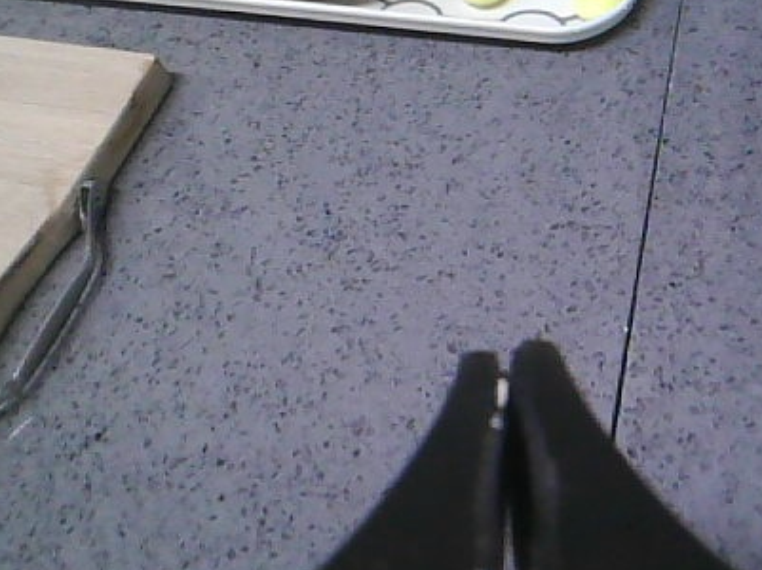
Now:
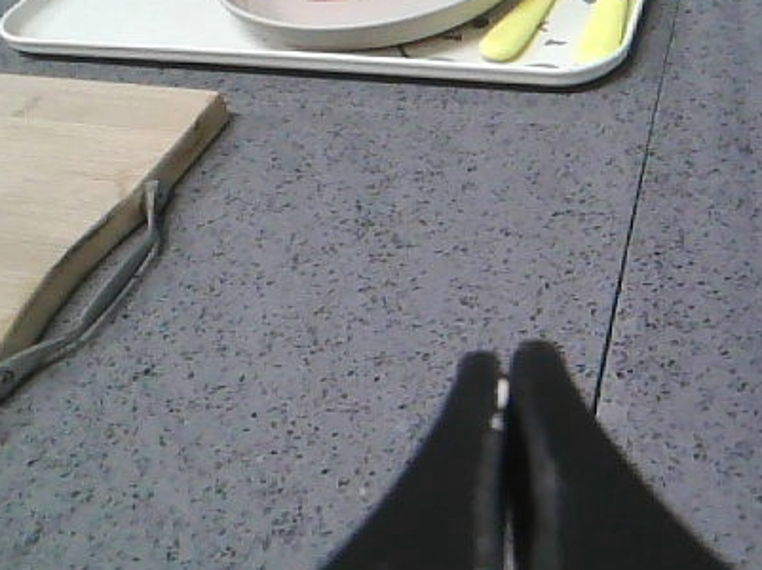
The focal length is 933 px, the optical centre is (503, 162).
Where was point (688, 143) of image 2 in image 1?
[708, 126]
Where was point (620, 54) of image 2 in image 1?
[628, 2]
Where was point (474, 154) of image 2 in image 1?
[458, 139]
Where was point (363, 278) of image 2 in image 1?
[336, 313]
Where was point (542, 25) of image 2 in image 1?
out of view
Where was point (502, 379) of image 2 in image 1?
on the gripper
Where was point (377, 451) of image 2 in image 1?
hidden
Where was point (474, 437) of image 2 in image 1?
on the gripper
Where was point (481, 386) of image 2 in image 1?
on the gripper
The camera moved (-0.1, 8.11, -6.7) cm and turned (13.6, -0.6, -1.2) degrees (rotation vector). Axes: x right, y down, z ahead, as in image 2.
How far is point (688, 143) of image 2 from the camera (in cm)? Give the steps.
Match in image 1: (708, 126)
Lens distortion: small
Corrected for the turn = (708, 126) rotated by (-13.6, 0.6, 1.2) degrees = (721, 355)
Parallax in y = 355 - 143 = 212 px
Pixels from centre = 355 - 162 = 193 px
Depth = (focal length * move down - pixels from centre * move ahead) / parallax = (933 * 8.11 - 193 * (-6.7)) / 212 = (7566.63 - (-1293.1)) / 212 = 8859.73 / 212 = 41.8 cm
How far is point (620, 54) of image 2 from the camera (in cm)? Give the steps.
Match in image 1: (628, 2)
Lens distortion: small
Corrected for the turn = (628, 2) rotated by (-13.6, 0.6, 1.2) degrees = (637, 228)
Parallax in y = 228 - 54 = 174 px
Pixels from centre = 228 - 162 = 66 px
Depth = (focal length * move down - pixels from centre * move ahead) / parallax = (933 * 8.11 - 66 * (-6.7)) / 174 = (7566.63 - (-442.2)) / 174 = 8008.83 / 174 = 46.0 cm
